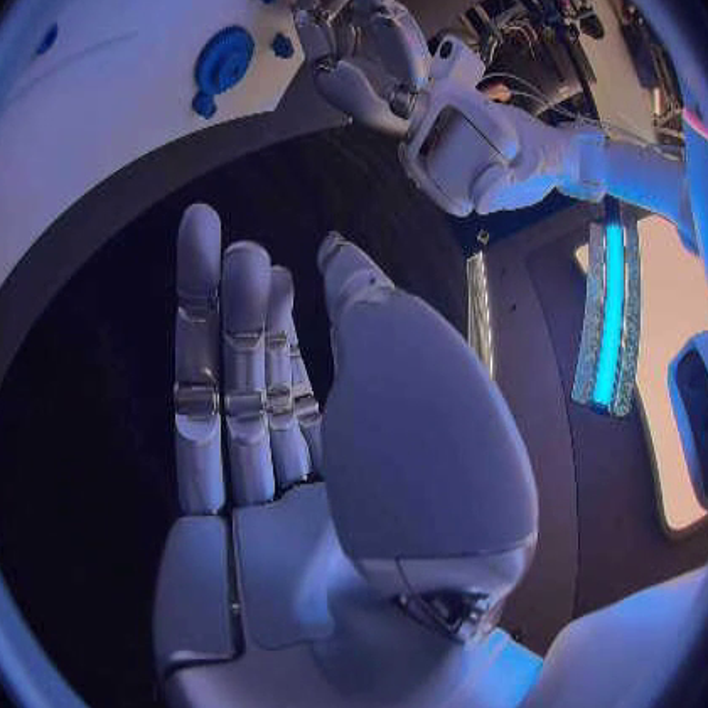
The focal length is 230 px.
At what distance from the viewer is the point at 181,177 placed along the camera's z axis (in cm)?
22.2

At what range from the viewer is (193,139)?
0.188m

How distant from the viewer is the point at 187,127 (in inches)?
6.21

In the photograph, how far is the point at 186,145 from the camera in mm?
186

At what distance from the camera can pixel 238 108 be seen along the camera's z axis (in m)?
0.203
